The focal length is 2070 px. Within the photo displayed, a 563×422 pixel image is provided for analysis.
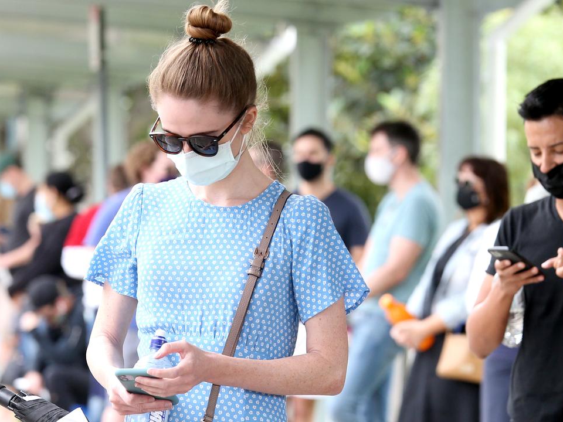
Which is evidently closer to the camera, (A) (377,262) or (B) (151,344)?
(B) (151,344)

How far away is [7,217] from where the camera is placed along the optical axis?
65.6ft

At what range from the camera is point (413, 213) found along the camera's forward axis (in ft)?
37.2

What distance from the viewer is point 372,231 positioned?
1200 cm

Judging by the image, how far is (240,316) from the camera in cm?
439

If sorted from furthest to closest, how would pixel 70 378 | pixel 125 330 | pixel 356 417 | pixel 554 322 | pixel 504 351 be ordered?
1. pixel 70 378
2. pixel 356 417
3. pixel 504 351
4. pixel 554 322
5. pixel 125 330

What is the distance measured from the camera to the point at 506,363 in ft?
26.2

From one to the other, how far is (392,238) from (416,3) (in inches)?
122

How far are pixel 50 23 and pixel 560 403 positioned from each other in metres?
13.3

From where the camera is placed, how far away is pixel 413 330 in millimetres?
9803

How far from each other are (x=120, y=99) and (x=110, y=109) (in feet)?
0.70

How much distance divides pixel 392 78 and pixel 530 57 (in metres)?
5.63

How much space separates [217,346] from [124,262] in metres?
0.44

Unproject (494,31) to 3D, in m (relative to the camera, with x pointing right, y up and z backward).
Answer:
(1.51, 1.27, -14.67)

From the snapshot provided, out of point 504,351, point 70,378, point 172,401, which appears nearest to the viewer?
point 172,401

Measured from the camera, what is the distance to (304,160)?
491 inches

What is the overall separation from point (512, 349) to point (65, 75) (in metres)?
16.4

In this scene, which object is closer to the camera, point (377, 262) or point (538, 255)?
point (538, 255)

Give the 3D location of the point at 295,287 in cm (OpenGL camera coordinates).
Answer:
(3, -17, -452)

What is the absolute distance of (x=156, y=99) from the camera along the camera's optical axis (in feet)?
15.0

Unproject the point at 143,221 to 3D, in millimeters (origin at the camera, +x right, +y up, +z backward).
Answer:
(-316, -23, -4739)

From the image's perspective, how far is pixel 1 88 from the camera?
25.8 meters

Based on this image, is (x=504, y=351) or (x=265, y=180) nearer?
(x=265, y=180)
